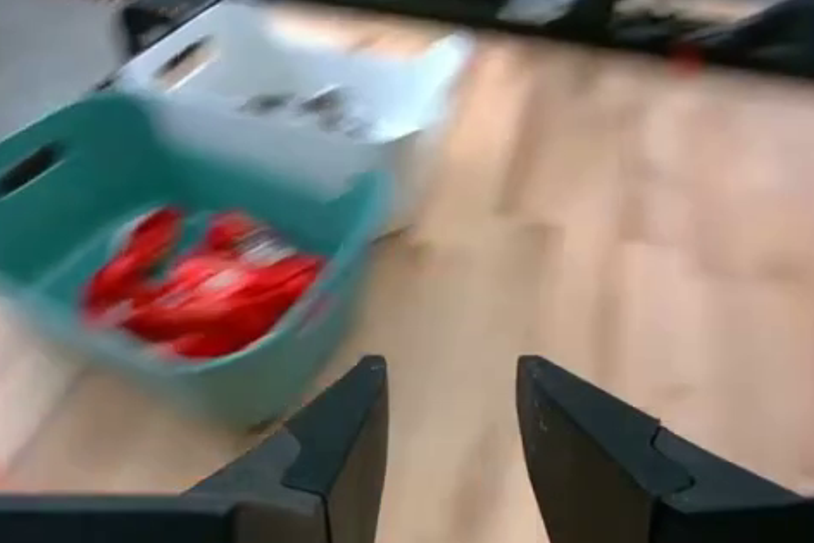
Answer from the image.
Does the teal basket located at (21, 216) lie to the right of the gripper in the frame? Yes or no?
No
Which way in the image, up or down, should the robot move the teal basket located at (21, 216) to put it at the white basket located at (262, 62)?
Up
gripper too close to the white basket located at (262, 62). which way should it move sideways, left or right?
Right
